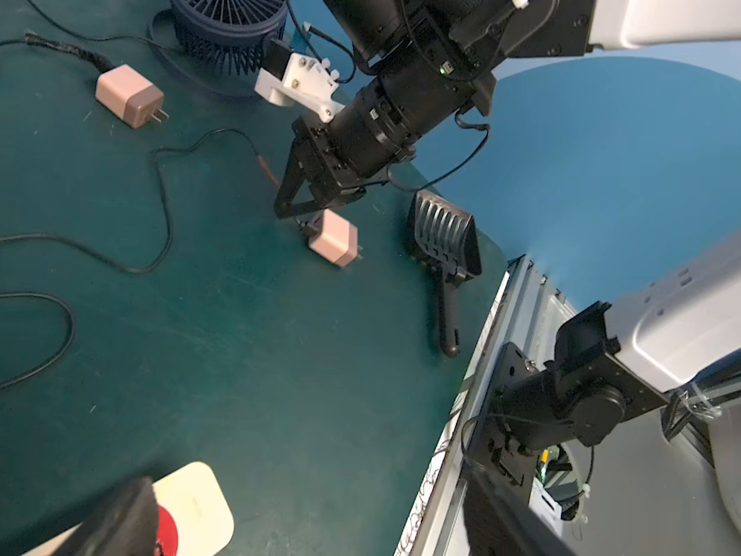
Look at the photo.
To put a marker next to the black scoop @ (443, 231) on the side farthest from the red socket @ (169, 540), should it go on the right or left of the black scoop @ (443, 231) in the photo?
Answer: Right.
In a depth map where nearer surfaces are rendered brighter, which of the red socket @ (169, 540) or the black scoop @ (443, 231) would appear darker?
Answer: The black scoop.
As the camera sees it, are both 'the gripper isn't left of the black scoop @ (443, 231)' and 'the black scoop @ (443, 231) isn't right of the gripper' true?
Answer: No.
If rows were numbered upward starting from the bottom edge, which of the black scoop @ (443, 231) or the red socket @ (169, 540) would be in a lower-numbered row?
Answer: The red socket.
